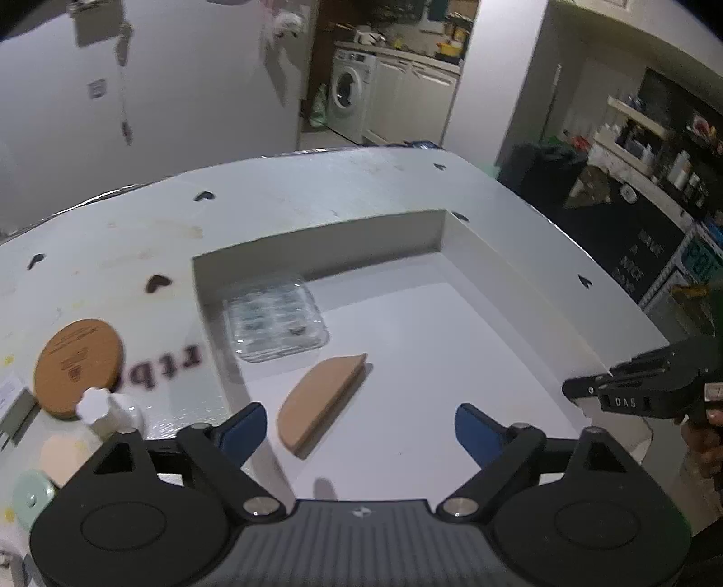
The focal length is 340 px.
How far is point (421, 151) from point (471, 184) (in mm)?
150

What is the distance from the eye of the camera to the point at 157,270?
29.6cm

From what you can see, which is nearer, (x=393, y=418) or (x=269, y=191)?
(x=393, y=418)

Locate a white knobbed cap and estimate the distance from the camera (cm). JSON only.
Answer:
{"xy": [108, 411], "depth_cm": 16.6}

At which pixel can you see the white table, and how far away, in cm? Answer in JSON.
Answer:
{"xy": [113, 253], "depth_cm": 30.1}

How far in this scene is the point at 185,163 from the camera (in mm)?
893

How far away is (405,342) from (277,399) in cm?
11.6

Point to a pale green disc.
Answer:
(31,497)

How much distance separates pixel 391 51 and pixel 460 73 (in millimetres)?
723

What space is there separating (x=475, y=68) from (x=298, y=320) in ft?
6.22

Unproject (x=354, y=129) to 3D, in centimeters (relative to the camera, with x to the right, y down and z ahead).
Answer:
(-4.6, -168.5, 248.6)

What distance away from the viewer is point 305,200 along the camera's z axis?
1.351ft

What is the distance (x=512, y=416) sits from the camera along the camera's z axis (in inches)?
9.77

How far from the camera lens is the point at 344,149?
551mm

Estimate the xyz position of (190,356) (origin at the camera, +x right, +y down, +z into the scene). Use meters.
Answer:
(-0.133, 0.021, 0.241)

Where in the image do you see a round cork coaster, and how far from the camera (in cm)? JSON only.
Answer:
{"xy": [77, 366], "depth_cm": 20.2}

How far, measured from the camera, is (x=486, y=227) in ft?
1.46

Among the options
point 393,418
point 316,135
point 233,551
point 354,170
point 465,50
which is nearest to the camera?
point 233,551

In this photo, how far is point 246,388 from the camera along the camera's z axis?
9.11 inches

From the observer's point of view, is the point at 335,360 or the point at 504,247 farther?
the point at 504,247

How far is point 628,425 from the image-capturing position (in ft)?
0.70

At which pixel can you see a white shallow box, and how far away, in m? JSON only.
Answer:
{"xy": [316, 235], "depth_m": 0.293}

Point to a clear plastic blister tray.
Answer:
(275, 323)
